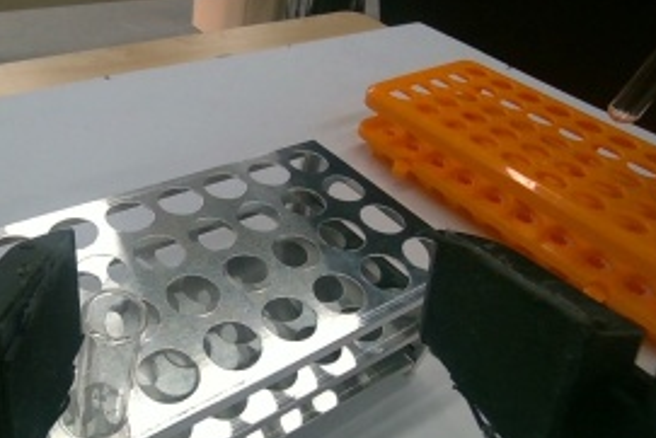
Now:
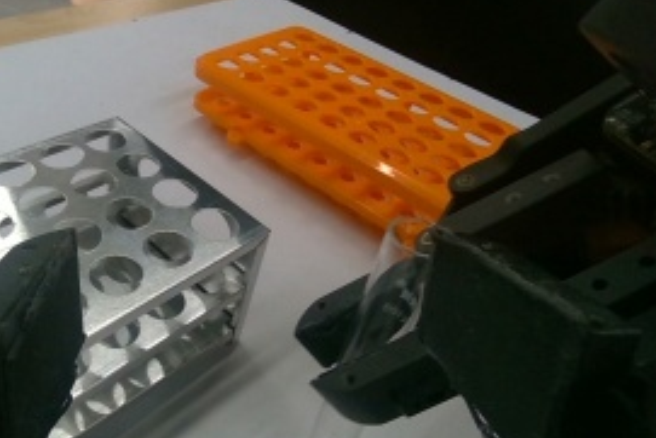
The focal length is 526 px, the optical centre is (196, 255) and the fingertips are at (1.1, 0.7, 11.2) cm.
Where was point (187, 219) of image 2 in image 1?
[398, 245]
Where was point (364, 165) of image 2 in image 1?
[552, 207]
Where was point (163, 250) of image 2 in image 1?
[375, 274]
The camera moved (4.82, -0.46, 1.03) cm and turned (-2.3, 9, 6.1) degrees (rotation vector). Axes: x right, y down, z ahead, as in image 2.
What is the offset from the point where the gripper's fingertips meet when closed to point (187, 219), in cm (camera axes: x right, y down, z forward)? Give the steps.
Same point in image 1: (398, 245)
Lens distortion: small
Corrected for the turn = (398, 245) rotated by (2.3, -9, -6.1) degrees = (305, 209)
Disparity in x = 305 - 187 = 118 px
Pixels from centre = 305 - 196 = 109 px
Depth = (focal length * move right - pixels from centre * move ahead) / disparity = (526 * 4.82 - 109 * 1.03) / 118 = (2535.32 - 112.27) / 118 = 2423.05 / 118 = 20.5 cm
Right of the camera = (x - centre x) * depth / focal length = (187 - 196) * 20.5 / 526 = -0.4 cm
Down from the camera = (y - centre y) * depth / focal length = (219 - 255) * 20.5 / 526 = -1.4 cm
Offset = (right, down, depth) - fingertips = (-0.4, -1.4, 20.5) - (1.1, 0.7, 11.2) = (-1.5, -2.1, 9.3) cm
Between the fingers? no
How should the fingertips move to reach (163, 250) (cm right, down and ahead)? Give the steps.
Same point in image 1: (375, 274)
Lens distortion: small
Corrected for the turn = (375, 274) rotated by (2.3, -9, -6.1) degrees = (287, 238)
Disparity in x = 287 - 163 = 124 px
Pixels from centre = 287 - 196 = 91 px
Depth = (focal length * move right - pixels from centre * move ahead) / disparity = (526 * 4.82 - 91 * 1.03) / 124 = (2535.32 - 93.73) / 124 = 2441.59 / 124 = 19.7 cm
Right of the camera = (x - centre x) * depth / focal length = (163 - 196) * 19.7 / 526 = -1.2 cm
Down from the camera = (y - centre y) * depth / focal length = (250 - 255) * 19.7 / 526 = -0.2 cm
Offset = (right, down, depth) - fingertips = (-1.2, -0.2, 19.7) - (1.1, 0.7, 11.2) = (-2.3, -0.9, 8.5) cm
Between the fingers? no
